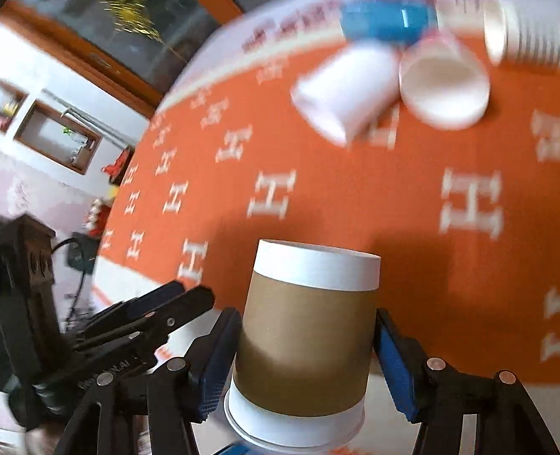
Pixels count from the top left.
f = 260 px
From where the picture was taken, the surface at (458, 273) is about 0.136 m away.
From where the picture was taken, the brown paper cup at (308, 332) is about 0.084 m away.
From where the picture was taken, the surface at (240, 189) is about 0.276 m away.
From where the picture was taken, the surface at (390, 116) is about 0.206 m away.
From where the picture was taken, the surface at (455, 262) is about 0.140 m away.
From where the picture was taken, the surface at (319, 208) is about 0.213 m away.
